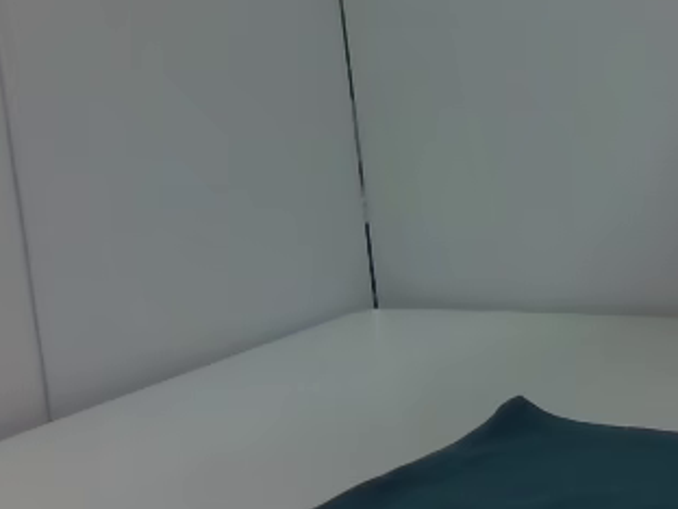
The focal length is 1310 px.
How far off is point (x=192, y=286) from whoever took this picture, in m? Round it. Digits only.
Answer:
1.16
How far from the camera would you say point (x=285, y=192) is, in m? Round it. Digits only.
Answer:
1.24
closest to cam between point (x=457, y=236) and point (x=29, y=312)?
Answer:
point (x=29, y=312)
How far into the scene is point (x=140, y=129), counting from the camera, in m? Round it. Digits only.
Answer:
1.12
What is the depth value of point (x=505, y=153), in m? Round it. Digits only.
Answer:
1.19
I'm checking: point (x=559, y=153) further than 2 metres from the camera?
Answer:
Nope
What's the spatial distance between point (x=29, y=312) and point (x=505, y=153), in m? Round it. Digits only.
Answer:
0.44
